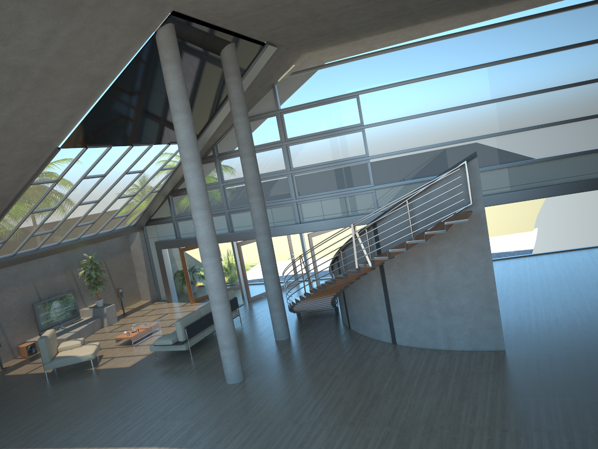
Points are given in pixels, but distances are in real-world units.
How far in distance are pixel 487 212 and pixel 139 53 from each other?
70.0 ft

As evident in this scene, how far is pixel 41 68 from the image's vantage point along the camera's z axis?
8440mm

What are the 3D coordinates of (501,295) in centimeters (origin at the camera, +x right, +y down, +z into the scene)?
(494, 173, 1264)

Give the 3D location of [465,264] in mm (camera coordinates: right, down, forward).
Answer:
(3028, 729, 9437)

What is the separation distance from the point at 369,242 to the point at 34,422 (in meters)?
7.46

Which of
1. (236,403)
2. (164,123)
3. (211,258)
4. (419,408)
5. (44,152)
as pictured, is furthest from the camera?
(164,123)

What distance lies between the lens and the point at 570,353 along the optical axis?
8.79m

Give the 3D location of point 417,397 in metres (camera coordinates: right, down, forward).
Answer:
(1.89, 2.75, 8.26)

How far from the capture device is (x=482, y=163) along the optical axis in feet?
46.7

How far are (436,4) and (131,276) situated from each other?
561 inches

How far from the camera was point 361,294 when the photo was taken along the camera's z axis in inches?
444

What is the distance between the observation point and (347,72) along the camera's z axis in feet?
48.5

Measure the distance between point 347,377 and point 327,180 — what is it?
727 centimetres

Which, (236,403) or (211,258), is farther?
(211,258)

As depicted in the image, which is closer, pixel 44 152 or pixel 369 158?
pixel 44 152

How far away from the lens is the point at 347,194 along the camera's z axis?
15314 mm

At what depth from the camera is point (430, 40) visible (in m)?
14.0

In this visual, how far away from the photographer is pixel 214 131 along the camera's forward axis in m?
15.4

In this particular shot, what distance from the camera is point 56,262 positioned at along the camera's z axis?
16.8 meters

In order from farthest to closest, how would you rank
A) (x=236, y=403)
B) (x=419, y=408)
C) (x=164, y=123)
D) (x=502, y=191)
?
(x=502, y=191), (x=164, y=123), (x=236, y=403), (x=419, y=408)

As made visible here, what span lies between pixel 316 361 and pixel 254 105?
8.58 meters

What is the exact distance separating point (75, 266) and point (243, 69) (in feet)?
30.2

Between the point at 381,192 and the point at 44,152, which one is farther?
the point at 381,192
